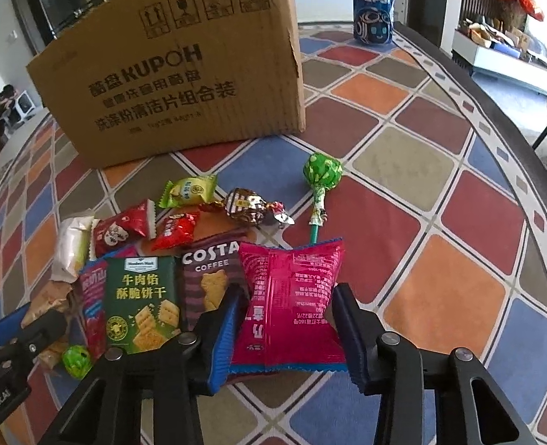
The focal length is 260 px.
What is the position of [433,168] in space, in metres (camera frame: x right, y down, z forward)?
(0.120, -0.040, 0.163)

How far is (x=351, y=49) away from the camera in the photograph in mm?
294

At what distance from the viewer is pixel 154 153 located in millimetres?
213

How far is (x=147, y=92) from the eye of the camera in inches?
6.20

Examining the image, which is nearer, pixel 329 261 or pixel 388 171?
pixel 329 261

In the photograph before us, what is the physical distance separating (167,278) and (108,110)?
0.15 m

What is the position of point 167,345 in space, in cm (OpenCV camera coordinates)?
(-3.5, 4.0, 7.2)

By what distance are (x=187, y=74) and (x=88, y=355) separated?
19.5 cm

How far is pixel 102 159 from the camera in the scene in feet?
0.70

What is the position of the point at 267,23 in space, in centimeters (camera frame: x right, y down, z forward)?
(-0.5, -11.7, 11.9)

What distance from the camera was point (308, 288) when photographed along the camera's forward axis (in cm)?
11.0

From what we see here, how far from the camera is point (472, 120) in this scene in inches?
7.36

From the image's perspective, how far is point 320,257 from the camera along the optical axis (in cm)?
12.2

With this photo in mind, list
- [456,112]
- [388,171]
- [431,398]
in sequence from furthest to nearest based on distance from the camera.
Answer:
[456,112]
[388,171]
[431,398]

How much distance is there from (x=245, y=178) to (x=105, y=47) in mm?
148

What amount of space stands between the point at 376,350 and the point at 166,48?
19.4cm

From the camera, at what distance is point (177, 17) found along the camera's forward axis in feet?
0.36

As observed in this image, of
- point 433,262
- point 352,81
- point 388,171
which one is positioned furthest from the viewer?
point 352,81

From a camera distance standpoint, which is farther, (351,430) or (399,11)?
(399,11)

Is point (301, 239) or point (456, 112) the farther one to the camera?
point (456, 112)

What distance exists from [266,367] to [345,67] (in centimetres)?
31.1

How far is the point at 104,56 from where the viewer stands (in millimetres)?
124

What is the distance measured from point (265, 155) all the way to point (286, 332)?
137 millimetres
